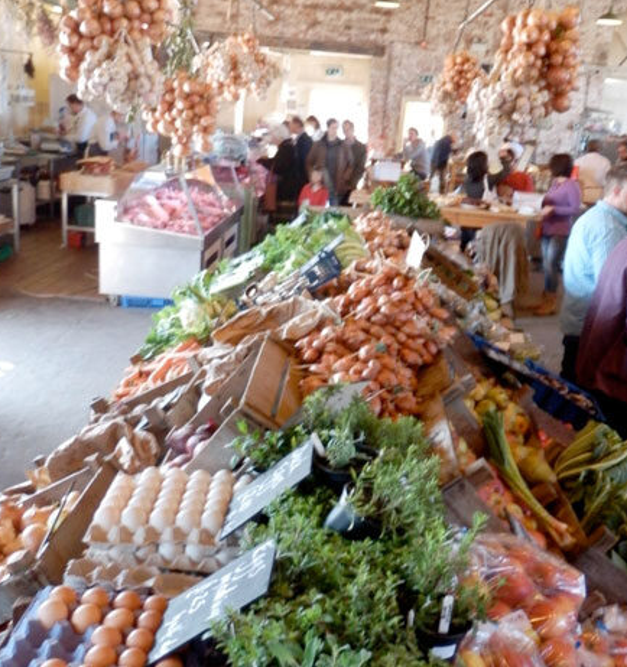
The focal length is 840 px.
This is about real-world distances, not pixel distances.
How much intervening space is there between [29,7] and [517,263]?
7.19m

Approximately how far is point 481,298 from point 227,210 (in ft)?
14.6

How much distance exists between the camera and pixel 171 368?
3994mm

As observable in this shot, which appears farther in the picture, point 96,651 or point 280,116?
point 280,116

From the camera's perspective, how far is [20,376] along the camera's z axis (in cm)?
661

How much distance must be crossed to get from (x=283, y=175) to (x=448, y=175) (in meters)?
2.63

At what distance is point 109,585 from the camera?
6.22ft

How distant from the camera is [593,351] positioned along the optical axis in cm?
446

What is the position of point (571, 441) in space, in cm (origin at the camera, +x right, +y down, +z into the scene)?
(108, 45, 343)

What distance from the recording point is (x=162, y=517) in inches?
84.8

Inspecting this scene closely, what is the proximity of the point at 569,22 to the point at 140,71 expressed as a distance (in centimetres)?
275

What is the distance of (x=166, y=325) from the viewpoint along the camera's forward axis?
198 inches

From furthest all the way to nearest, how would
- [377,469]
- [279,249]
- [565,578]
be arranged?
[279,249]
[565,578]
[377,469]

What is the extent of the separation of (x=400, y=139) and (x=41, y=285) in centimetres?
996

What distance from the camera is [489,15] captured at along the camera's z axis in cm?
1675

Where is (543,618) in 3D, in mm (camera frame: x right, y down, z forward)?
(597, 740, 2121)

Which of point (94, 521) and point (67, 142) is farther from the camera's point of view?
point (67, 142)

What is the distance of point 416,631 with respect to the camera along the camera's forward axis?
152 cm

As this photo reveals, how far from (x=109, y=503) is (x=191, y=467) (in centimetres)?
36

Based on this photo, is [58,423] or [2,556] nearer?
[2,556]

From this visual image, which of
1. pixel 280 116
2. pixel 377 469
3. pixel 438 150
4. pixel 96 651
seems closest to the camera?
pixel 96 651

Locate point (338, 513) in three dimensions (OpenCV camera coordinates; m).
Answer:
(0.06, 0.39, 1.81)

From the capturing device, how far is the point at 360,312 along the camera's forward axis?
139 inches
